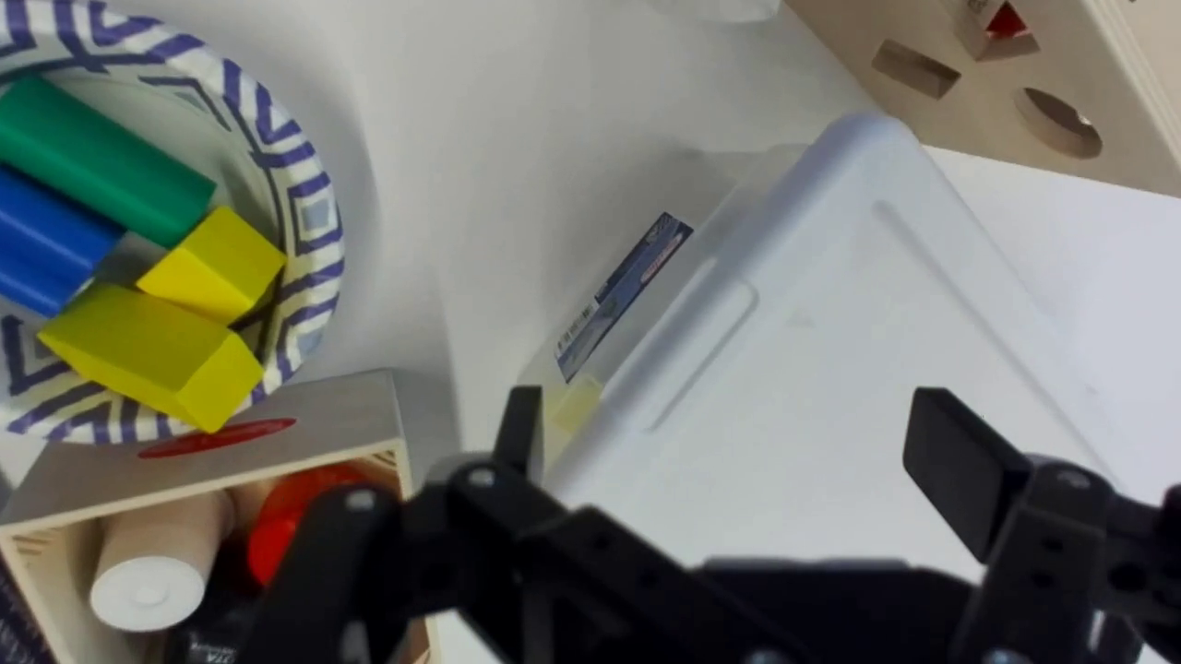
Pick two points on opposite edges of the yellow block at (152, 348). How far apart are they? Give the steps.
Actual span ≈ 3.4 cm
Endpoints: (131, 398), (172, 305)
Span in the image = √((172 − 131)² + (398 − 305)²) = 102 px
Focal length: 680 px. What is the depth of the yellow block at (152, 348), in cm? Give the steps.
Distance = focal length × actual span ÷ span in the image = 680 × 3.4 ÷ 102 = 22.7 cm
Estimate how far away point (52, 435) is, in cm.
23.2
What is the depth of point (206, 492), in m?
0.27
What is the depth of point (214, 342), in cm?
23.4
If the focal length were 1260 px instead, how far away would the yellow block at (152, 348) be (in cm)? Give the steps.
Distance = focal length × actual span ÷ span in the image = 1260 × 3.4 ÷ 102 = 42.0 cm
